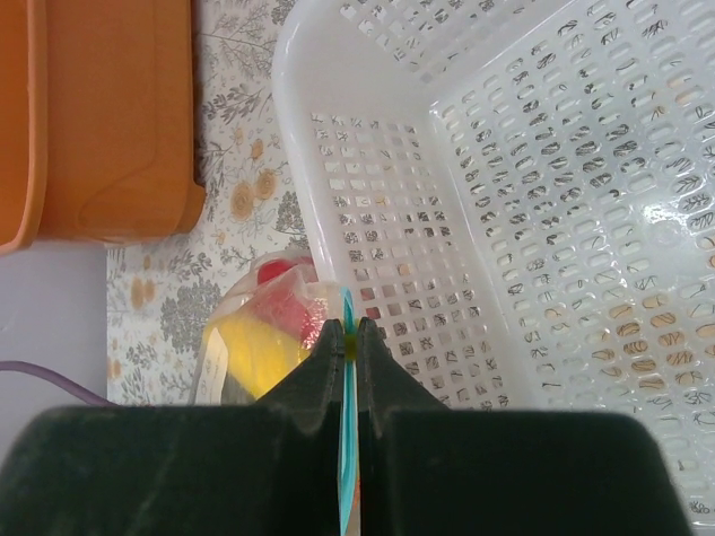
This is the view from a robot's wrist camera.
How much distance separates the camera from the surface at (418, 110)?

~0.295 meters

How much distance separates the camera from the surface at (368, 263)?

~0.243 meters

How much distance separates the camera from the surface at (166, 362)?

~0.565 meters

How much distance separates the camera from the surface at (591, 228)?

~0.234 meters

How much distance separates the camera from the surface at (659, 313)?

~0.214 meters

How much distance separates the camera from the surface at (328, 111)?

~0.259 meters

